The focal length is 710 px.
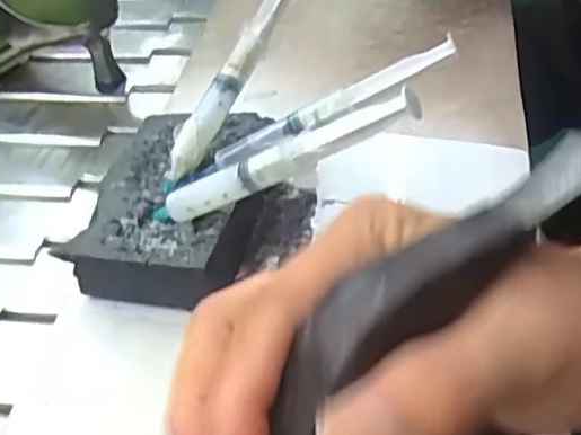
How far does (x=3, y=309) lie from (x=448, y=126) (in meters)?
0.31

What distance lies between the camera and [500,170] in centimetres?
45.7

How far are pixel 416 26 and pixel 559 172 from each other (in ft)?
1.29

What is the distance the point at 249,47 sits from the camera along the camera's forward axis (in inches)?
15.63

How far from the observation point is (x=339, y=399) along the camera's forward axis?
14.7 cm

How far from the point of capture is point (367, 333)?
16.1 cm

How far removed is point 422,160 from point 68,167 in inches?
11.16

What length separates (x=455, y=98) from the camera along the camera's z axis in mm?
487

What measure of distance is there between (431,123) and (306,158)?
0.535ft

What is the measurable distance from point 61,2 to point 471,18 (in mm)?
336

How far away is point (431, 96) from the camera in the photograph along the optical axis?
1.576ft

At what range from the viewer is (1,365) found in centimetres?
42.2

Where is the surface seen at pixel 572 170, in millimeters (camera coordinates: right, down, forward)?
(80, -13, 197)

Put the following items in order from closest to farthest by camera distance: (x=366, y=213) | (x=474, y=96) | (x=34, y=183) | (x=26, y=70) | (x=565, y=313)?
(x=565, y=313) < (x=366, y=213) < (x=474, y=96) < (x=34, y=183) < (x=26, y=70)

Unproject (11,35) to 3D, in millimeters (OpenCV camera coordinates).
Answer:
(-231, -151, 599)

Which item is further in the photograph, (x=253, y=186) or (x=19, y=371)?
(x=19, y=371)

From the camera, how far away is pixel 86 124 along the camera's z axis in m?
0.62

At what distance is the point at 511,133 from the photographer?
0.46m

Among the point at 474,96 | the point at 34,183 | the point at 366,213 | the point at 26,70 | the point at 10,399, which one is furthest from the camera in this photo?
the point at 26,70

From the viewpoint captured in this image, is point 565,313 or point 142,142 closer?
point 565,313

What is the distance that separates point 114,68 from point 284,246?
0.31 meters

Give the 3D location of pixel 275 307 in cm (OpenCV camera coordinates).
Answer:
(-0.4, 2.3, 17.8)
